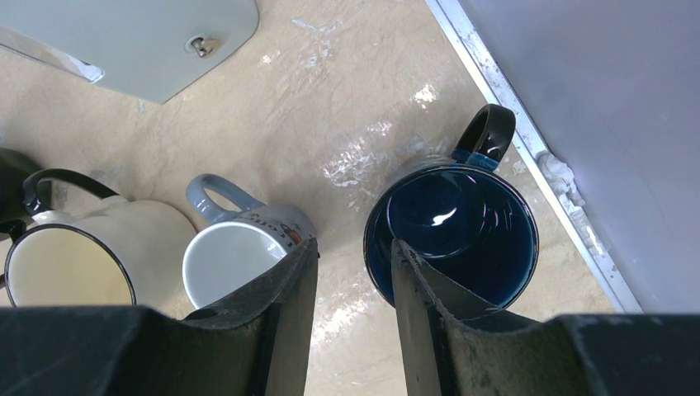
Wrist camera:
> What translation, in centimetres, carries the fingertip point onto the black handle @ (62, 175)? Express it along the camera axes: x right, y down, z forward.
-19.9, -4.5, 9.3
